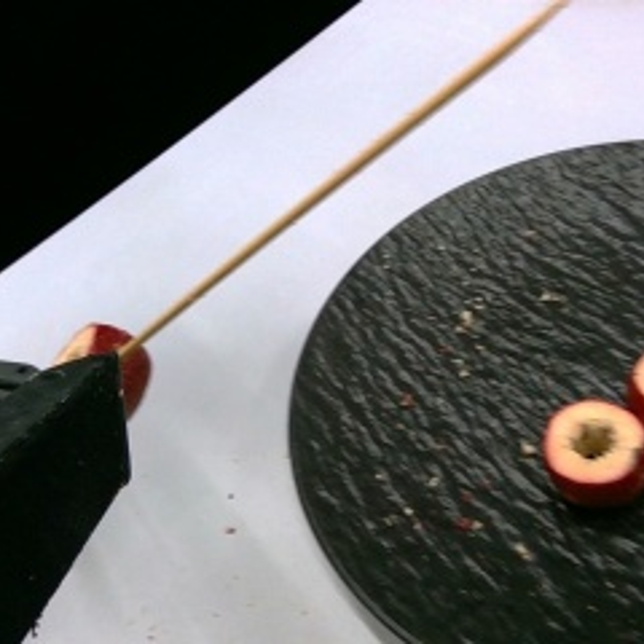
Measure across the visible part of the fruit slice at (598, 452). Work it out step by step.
Actual size ≈ 2.9 cm
Edges: (598, 401), (598, 505)
Size in the image = 505 - 401 = 104 px
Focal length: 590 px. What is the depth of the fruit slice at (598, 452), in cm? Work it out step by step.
Depth = focal length × actual size / size in the image = 590 × 2.9 / 104 = 16.5 cm
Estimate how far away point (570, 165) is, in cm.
24.5
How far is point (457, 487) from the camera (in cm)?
18.4
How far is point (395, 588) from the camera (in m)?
0.162
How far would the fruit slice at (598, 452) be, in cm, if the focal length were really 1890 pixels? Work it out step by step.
Depth = focal length × actual size / size in the image = 1890 × 2.9 / 104 = 52.7 cm
